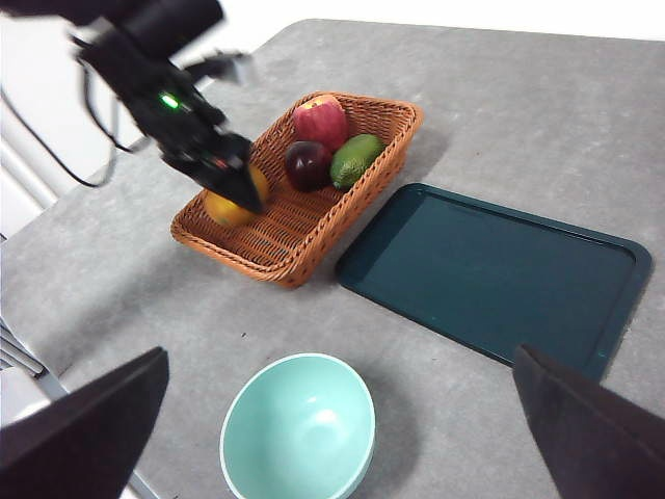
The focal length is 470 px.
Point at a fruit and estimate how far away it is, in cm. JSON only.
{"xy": [319, 120], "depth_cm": 58.5}
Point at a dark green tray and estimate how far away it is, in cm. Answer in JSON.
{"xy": [497, 278], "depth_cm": 44.7}
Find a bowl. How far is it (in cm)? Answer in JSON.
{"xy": [296, 441], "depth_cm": 39.1}
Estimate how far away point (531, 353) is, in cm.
11.3
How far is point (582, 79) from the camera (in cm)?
61.5
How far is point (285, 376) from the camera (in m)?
0.393
